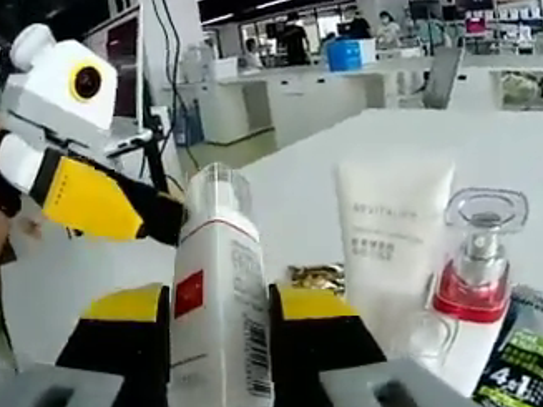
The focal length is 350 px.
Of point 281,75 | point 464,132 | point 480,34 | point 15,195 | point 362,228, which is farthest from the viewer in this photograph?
point 480,34

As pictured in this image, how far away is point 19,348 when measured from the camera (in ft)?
0.924

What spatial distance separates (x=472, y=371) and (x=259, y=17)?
226.14 inches

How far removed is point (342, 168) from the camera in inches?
6.54

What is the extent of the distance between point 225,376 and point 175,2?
4.601 m

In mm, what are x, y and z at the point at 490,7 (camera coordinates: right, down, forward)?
(3083, -2364, 3486)

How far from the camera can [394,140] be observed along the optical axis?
79.4 cm

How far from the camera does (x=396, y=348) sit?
5.48 inches

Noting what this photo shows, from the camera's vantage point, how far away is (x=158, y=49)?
3.720 meters

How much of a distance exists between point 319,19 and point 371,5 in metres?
0.921

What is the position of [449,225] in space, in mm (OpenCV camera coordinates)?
(78, 13, 141)

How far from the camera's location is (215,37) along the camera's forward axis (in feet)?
16.245

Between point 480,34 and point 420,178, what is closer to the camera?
point 420,178

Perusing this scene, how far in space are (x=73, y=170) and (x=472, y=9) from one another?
518.9 centimetres

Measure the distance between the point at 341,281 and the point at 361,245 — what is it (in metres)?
0.207

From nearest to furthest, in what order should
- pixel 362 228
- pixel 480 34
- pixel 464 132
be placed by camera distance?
pixel 362 228 → pixel 464 132 → pixel 480 34

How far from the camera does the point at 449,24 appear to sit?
13.620 feet

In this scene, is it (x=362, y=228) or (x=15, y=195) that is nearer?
(x=362, y=228)

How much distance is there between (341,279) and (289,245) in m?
0.105

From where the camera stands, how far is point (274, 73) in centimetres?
320.0

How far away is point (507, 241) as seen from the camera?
12.3 centimetres

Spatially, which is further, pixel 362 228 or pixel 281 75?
pixel 281 75

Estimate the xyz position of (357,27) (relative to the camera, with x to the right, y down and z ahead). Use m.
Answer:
(1.433, -2.665, 4.867)
